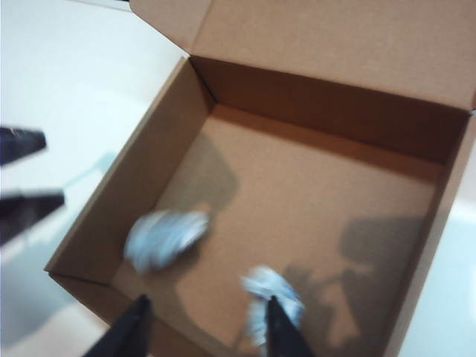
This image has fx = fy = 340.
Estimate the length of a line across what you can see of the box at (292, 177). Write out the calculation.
Physical span ≈ 22.6 cm
Edge pixels: (104, 177), (459, 178)
Apparent span = sqrt((459 - 104)^2 + (178 - 177)^2) = 355 px
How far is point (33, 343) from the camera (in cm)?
27.9
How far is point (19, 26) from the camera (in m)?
0.519
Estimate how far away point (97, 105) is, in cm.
37.8
